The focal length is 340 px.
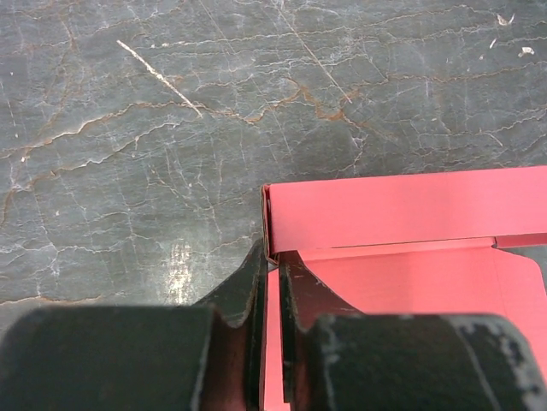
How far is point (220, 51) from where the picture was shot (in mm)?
201

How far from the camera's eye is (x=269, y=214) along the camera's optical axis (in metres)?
0.113

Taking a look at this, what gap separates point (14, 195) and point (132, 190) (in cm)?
6.5

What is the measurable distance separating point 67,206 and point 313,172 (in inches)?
5.45

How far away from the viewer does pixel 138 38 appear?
19.9 centimetres

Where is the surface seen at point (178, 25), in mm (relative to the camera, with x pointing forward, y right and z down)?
(201, -61, -110)

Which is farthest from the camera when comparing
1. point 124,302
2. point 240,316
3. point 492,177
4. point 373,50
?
point 373,50

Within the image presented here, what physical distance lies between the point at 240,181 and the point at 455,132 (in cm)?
13.3

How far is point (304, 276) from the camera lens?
0.337 feet

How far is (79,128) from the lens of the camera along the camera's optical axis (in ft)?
0.623

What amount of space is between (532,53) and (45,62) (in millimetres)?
300

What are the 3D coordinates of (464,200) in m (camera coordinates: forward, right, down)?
(0.110, 0.062, -0.002)

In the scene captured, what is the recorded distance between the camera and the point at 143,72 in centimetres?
19.6

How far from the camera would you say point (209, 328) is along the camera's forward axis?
40 millimetres

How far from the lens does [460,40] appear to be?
0.692 ft

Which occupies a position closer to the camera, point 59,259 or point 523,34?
point 59,259

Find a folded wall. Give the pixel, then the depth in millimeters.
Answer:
(402, 209), 110 millimeters
